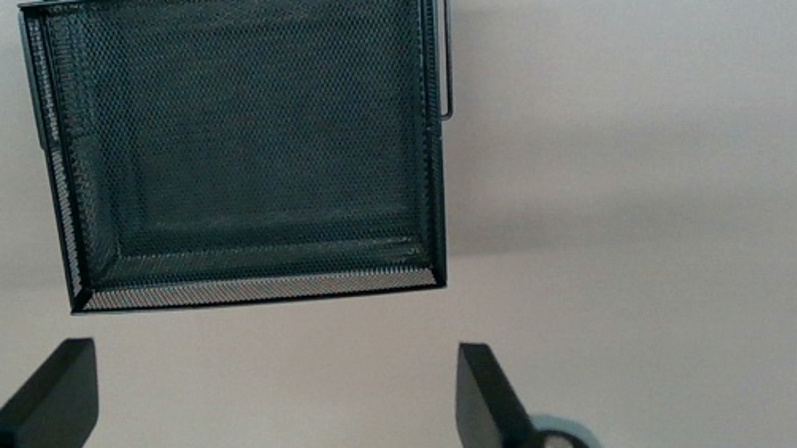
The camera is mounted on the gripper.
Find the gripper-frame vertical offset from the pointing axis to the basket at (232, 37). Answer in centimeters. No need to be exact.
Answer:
Move 10 centimeters up.
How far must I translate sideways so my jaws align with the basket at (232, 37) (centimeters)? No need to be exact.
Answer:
It's 6 centimeters to the left.
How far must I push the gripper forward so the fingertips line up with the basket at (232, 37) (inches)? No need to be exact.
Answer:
It's 14 inches.
